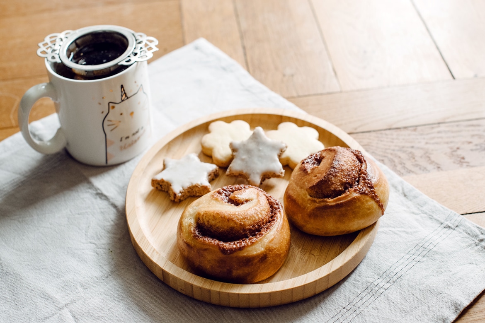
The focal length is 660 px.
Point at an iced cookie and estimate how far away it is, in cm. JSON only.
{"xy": [185, 177], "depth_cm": 56.3}
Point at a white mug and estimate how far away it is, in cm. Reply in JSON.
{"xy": [94, 114], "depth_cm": 56.0}
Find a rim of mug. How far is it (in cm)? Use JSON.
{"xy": [86, 81], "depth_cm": 53.7}
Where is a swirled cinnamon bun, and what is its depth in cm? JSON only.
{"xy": [234, 234], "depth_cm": 48.8}
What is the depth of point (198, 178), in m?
0.562
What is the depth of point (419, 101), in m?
0.677
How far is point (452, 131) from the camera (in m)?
0.639
